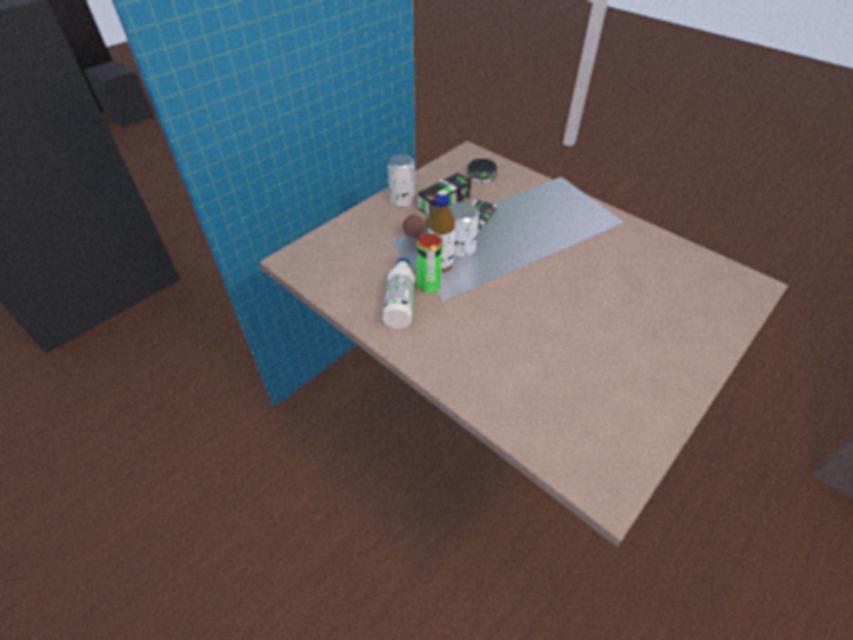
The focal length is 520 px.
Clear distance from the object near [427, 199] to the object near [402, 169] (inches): 1
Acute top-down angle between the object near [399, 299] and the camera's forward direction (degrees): 2
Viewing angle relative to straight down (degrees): 42
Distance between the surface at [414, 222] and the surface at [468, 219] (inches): 6
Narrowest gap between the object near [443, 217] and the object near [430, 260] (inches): 1
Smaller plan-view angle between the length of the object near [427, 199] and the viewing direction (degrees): 48
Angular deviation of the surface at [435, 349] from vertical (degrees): 90
